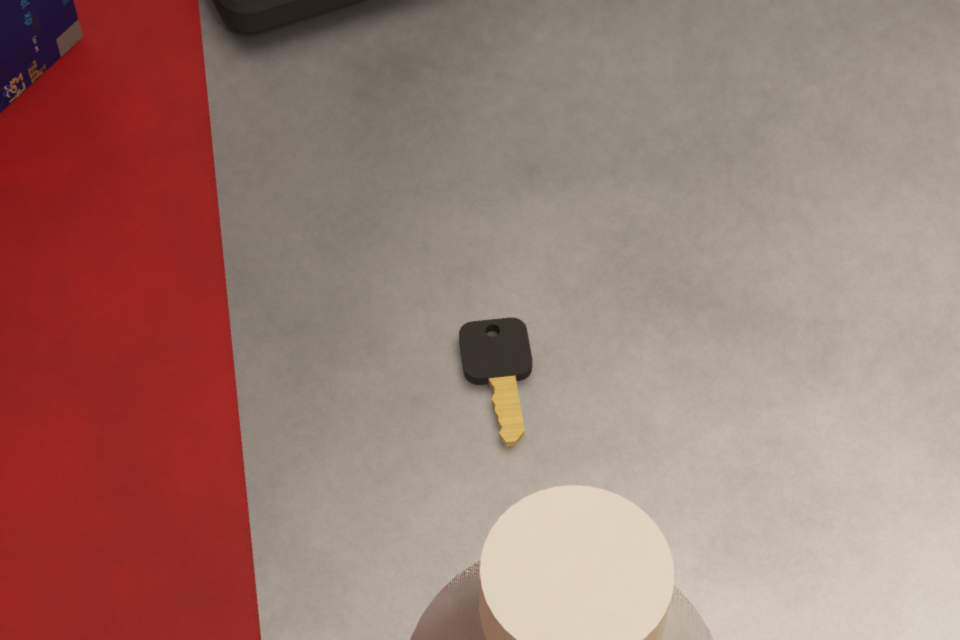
range the surface at (52,43) to the key seen at (499,368): 6.8 in
range the surface at (3,109) to the surface at (523,334): 6.7 in
range the surface at (929,197) to the surface at (783,565): 5.0 in
